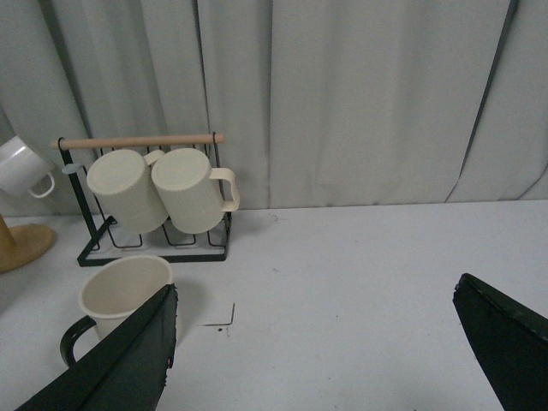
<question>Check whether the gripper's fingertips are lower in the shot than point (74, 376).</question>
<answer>no</answer>
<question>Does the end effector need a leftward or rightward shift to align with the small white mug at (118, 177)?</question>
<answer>left</answer>
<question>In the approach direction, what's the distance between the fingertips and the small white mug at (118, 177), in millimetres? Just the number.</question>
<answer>314</answer>
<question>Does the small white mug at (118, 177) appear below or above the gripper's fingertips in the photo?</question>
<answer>above</answer>
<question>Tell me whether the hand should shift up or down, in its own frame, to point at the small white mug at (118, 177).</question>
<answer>down</answer>
